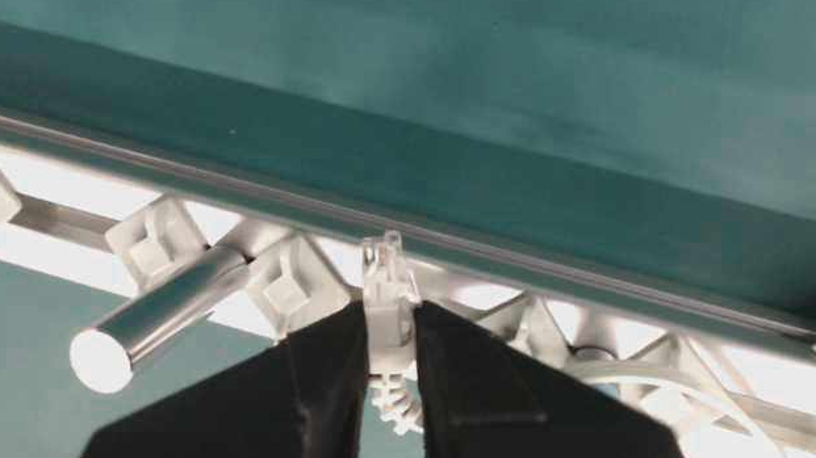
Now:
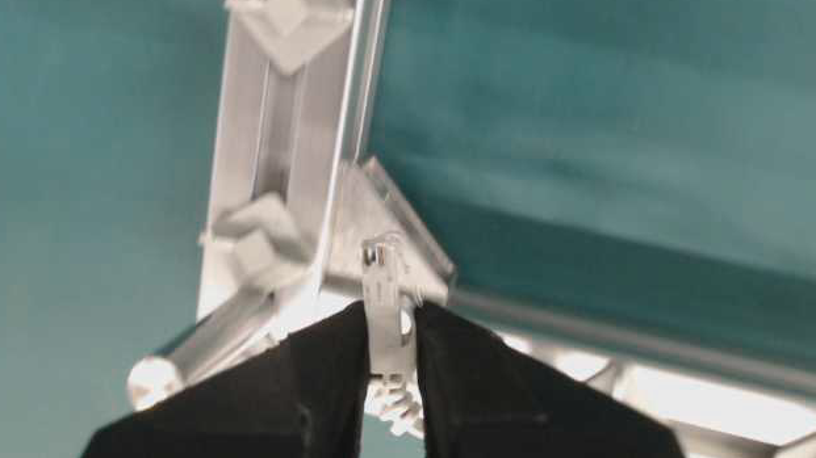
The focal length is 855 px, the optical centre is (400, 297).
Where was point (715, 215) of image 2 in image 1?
[102, 12]
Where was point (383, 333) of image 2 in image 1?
moved
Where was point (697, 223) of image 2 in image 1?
[89, 21]
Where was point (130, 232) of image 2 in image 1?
out of view
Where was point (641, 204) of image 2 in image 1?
[42, 2]
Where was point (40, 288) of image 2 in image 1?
out of view
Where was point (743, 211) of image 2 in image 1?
[122, 8]
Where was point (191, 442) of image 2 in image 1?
on the gripper
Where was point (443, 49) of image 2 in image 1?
out of view
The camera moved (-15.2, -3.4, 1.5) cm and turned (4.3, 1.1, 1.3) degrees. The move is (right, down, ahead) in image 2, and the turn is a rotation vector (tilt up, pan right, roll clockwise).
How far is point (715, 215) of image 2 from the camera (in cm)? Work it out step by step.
Same point in image 1: (102, 12)
Lens distortion: small
Without the rotation = (102, 12) rotated by (-4.3, -1.1, -1.3) degrees = (85, 87)
Disparity in x = 85 - 715 = -630 px
Pixels from centre = 85 - 400 = -315 px
Depth = (focal length · move right - pixels from centre · move ahead) / disparity = (855 · (-15.2) - (-315) · 1.5) / (-630) = (-12996 - (-472.5)) / (-630) = -12523.5 / (-630) = 19.9 cm
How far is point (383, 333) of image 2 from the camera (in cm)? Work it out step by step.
Same point in image 1: it moved, so can't triangulate
Depth by eye ≈ 15.7 cm
